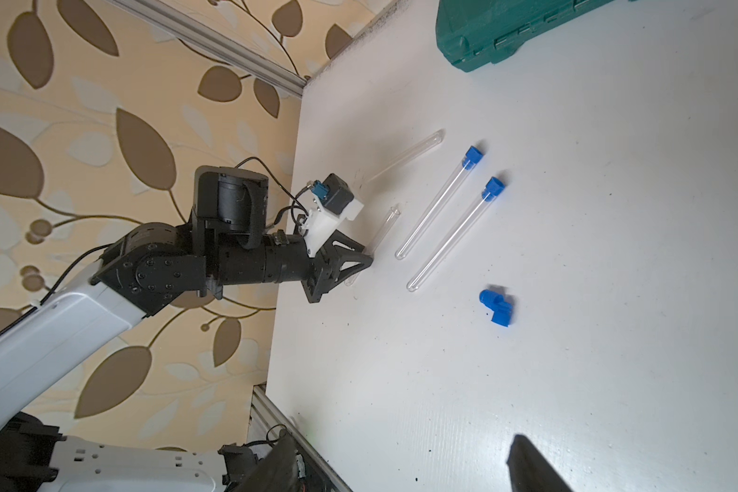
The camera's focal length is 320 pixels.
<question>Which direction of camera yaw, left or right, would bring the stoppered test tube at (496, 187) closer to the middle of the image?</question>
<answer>Right</answer>
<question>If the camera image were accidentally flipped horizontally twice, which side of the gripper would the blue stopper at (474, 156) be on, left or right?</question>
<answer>Right</answer>
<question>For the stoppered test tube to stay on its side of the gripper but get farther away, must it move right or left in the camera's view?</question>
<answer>Right</answer>
